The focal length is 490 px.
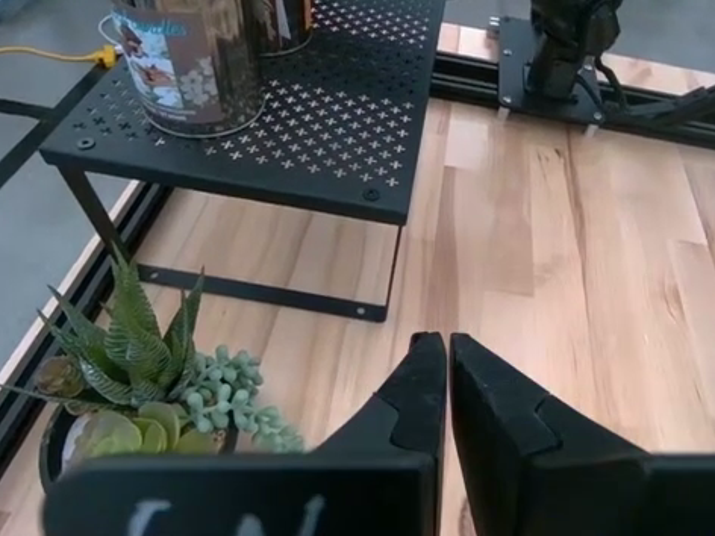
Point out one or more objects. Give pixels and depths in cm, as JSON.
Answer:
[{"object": "small green potted plant", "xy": [143, 398], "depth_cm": 26.3}]

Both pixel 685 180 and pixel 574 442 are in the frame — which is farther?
pixel 685 180

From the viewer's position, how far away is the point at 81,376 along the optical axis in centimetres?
25.7

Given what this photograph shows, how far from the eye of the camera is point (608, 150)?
0.550 metres

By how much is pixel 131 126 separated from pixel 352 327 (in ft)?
0.680

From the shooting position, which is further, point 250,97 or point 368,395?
point 368,395

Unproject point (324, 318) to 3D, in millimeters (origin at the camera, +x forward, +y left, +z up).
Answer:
(400, 25, -41)

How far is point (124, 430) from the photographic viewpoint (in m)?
0.260

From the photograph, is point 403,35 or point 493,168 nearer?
point 403,35

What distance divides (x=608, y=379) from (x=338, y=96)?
0.301m

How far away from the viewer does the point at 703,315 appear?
414 mm

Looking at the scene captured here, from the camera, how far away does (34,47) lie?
214.0 cm

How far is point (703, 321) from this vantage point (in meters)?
0.410

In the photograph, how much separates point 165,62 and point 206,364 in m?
0.169

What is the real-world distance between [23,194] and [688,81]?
1784mm

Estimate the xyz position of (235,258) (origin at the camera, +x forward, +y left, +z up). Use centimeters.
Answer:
(43.3, 10.3, 0.8)

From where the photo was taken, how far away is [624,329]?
15.85 inches

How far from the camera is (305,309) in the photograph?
0.404 meters
